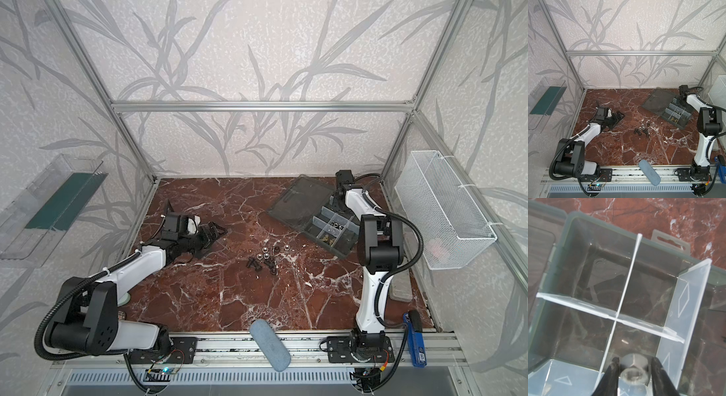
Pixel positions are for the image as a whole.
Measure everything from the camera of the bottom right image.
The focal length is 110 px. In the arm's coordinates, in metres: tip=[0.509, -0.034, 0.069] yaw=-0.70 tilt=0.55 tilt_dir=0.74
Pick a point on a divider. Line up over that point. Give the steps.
Divider: pixel (607, 344)
Spot straight below the gripper: (632, 363)
Gap right in the picture ≈ -0.029 m
Gap up in the picture ≈ -0.002 m
Picture right, in the arm's axes = (cos(yaw), sin(yaw)) = (cos(-0.70), sin(-0.70)) = (0.765, -0.644)
Picture up, in the arm's axes = (-sin(yaw), cos(yaw)) = (0.644, 0.765)
Move = gap right · picture right + gap up · picture up = -0.029 · (0.765, -0.644) + (-0.002) · (0.644, 0.765) = (-0.023, 0.017) m
Goal = tip + move = (0.509, -0.034) + (-0.023, 0.017) = (0.486, -0.017) m
Distance to move = √((-0.023)² + 0.017²) = 0.029 m
Already lined up (within 0.02 m)? 0.029 ≥ 0.02, so no
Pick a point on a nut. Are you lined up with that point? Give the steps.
Nut: pixel (634, 372)
Spot straight below the gripper: (632, 363)
Gap right in the picture ≈ 0.001 m
Gap up in the picture ≈ -0.004 m
Picture right, in the arm's axes = (cos(yaw), sin(yaw)) = (cos(-0.70), sin(-0.70)) = (0.765, -0.644)
Picture up, in the arm's axes = (-sin(yaw), cos(yaw)) = (0.644, 0.765)
Move = gap right · picture right + gap up · picture up = 0.001 · (0.765, -0.644) + (-0.004) · (0.644, 0.765) = (-0.002, -0.004) m
Goal = tip + move = (0.509, -0.034) + (-0.002, -0.004) = (0.507, -0.038) m
Distance to move = √((-0.002)² + (-0.004)²) = 0.004 m
Lined up (within 0.02 m)? 0.004 < 0.02, so yes
